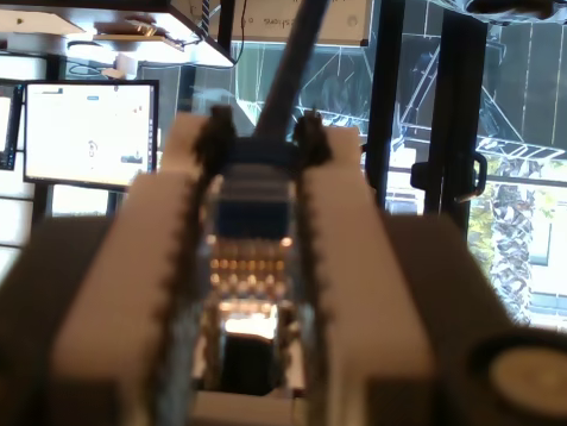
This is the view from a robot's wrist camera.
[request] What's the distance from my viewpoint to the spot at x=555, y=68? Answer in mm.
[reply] It's roughly 3034 mm from the lens.
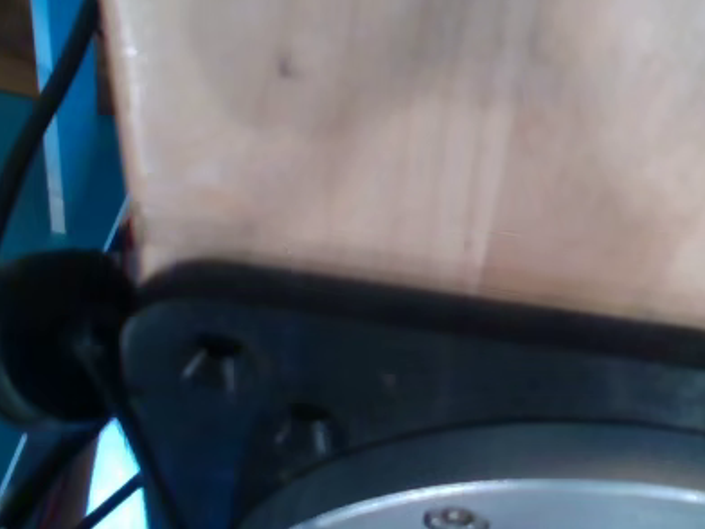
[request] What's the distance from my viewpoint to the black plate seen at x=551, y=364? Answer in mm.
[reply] It's roughly 131 mm from the lens.
